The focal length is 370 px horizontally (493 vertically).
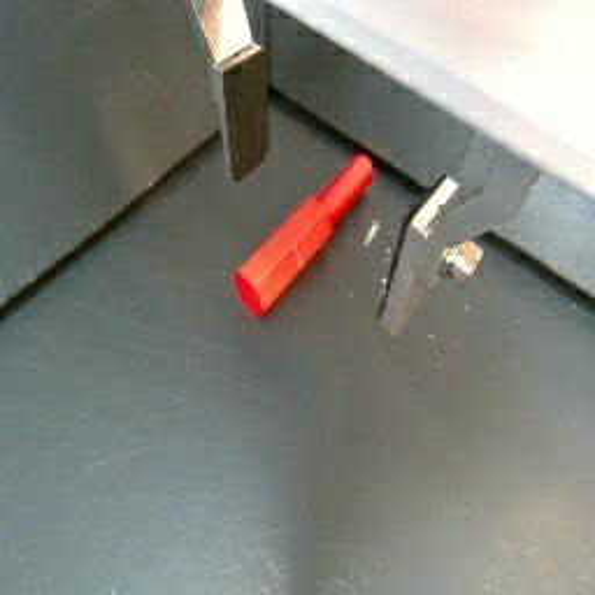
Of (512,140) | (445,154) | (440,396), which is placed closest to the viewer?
(512,140)

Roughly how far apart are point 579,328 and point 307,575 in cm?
16.6

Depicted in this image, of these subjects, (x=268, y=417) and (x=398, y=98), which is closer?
(x=268, y=417)

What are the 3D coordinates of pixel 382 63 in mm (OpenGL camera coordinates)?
(20, 39, -79)

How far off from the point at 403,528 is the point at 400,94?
0.617 feet

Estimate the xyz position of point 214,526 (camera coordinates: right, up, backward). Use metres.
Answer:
(-0.030, -0.067, -0.144)

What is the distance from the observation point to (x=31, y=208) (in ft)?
0.618

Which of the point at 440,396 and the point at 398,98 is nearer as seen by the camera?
the point at 440,396

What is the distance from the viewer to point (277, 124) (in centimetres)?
26.4

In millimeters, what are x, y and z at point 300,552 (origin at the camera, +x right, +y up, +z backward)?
(4, -73, -140)

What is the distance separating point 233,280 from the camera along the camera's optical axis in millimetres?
185

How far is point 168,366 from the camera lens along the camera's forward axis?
176 mm

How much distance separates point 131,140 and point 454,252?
0.189m

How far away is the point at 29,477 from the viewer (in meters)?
0.152

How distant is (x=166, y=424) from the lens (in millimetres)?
163

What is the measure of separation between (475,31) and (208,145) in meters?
0.212

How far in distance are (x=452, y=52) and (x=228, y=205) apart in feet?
0.565

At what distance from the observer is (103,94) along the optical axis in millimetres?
206

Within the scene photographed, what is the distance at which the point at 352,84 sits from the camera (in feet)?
0.796

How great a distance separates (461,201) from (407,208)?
0.439ft

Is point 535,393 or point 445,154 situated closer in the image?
point 535,393

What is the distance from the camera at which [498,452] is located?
158 mm

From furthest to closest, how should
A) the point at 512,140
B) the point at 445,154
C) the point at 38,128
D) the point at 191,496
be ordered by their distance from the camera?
1. the point at 445,154
2. the point at 38,128
3. the point at 191,496
4. the point at 512,140
